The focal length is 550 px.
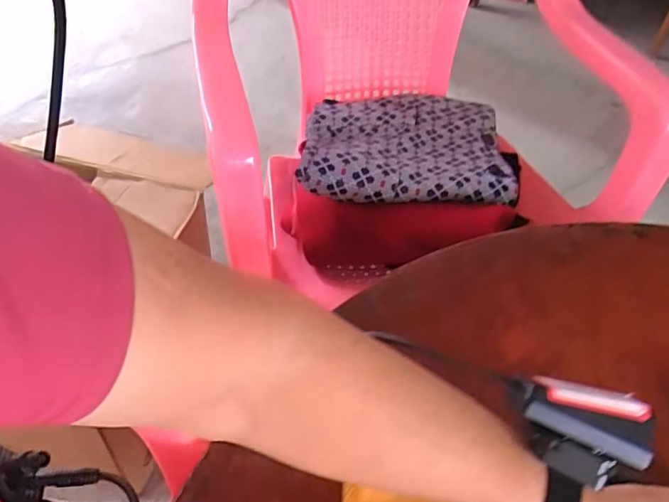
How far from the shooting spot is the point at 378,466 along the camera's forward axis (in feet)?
0.819

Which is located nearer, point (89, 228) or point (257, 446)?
point (89, 228)

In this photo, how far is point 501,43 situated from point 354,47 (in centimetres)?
84.7

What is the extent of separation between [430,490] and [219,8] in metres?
0.653

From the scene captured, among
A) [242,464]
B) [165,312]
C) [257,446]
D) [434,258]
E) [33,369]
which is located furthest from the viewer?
[434,258]

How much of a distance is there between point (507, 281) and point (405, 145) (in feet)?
0.850

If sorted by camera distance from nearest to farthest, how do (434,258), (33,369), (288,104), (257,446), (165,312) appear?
(33,369)
(165,312)
(257,446)
(434,258)
(288,104)

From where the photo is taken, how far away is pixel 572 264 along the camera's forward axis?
1.544 feet

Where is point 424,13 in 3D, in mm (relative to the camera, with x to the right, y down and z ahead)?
(126, -331, 767)

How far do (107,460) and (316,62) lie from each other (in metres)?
0.600

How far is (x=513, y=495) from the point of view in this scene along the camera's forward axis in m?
0.268

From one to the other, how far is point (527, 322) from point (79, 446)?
571 millimetres

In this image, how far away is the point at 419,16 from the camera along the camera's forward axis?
768mm

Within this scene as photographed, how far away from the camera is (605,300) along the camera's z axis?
1.485 ft

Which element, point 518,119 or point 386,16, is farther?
point 518,119

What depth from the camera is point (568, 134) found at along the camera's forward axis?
1.516 m

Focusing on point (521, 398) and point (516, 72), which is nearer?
point (521, 398)

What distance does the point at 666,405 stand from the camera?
403mm

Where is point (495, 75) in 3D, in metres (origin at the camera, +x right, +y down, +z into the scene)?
(0.439, -0.480, 1.497)

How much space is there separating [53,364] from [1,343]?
0.050ft

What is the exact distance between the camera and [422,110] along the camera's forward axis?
27.59 inches

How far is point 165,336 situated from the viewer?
0.198 m

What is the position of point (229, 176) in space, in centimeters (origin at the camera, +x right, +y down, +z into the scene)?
(-9.9, -7.0, 52.0)
